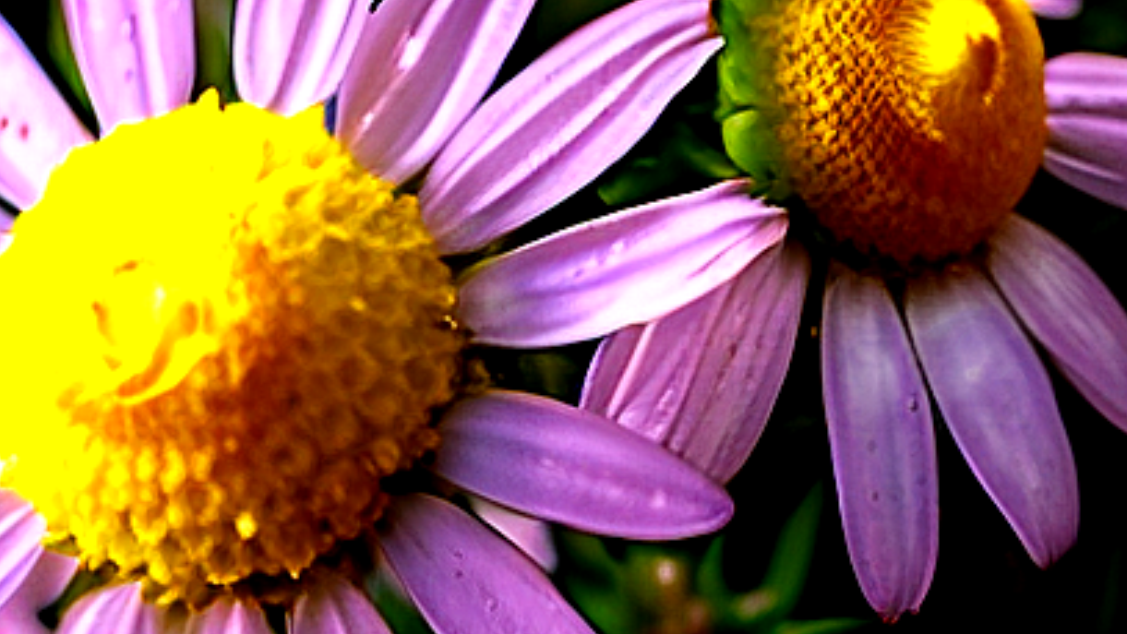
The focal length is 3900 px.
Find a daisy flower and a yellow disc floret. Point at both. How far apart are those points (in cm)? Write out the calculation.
Daisy flower: at (214, 369), depth: about 9.4 cm
Yellow disc floret: at (211, 347), depth: about 9.4 cm
Offset in the image plane: about 0.1 cm
Depth offset = 9.4 - 9.4 = 0.0 cm
Straight-line distance = sqrt(offset in the image plane^2 + depth offset^2) = sqrt(0.1^2 + 0.0^2) = 0.1 cm
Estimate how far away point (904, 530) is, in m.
0.10
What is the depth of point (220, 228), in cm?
9.6
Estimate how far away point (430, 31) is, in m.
0.10
